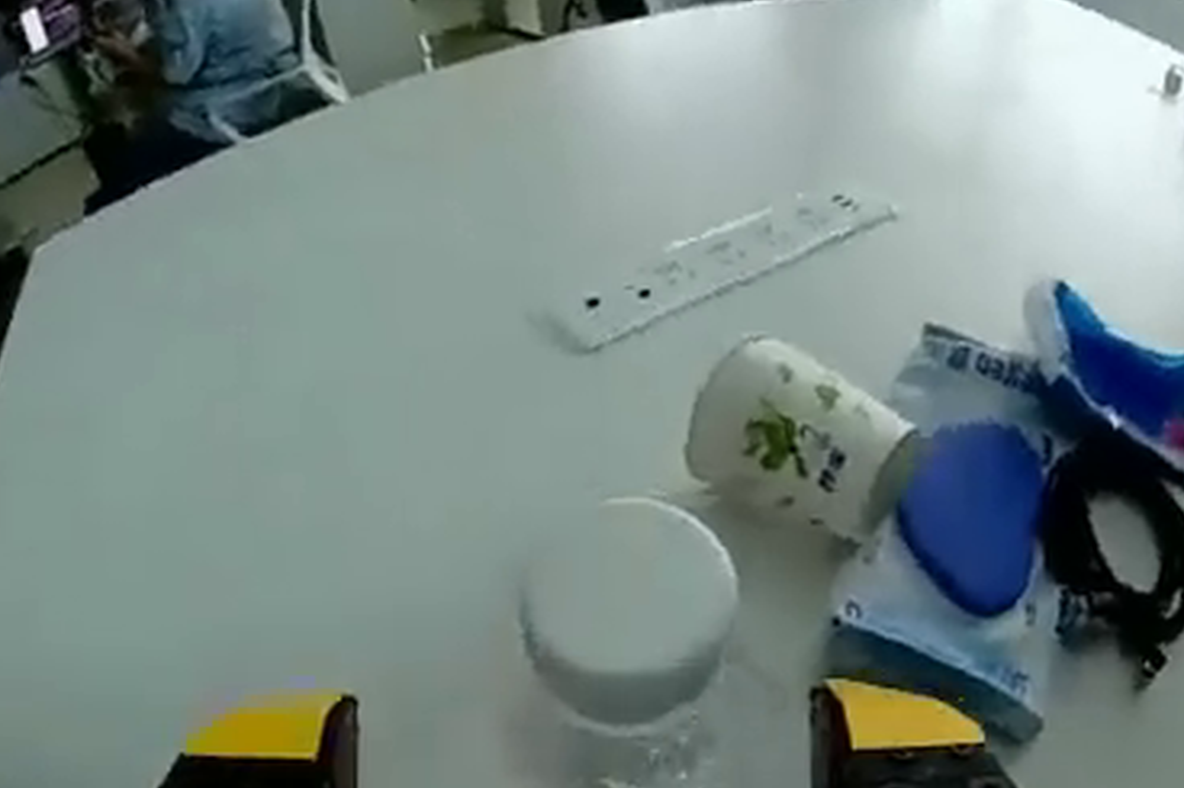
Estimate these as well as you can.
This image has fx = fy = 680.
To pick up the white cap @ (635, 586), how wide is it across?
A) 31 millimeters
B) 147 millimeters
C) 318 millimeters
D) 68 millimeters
A)
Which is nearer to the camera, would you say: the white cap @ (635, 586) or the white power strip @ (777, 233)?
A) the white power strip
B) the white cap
B)
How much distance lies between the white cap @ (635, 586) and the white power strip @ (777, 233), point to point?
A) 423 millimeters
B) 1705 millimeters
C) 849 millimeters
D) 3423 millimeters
A)
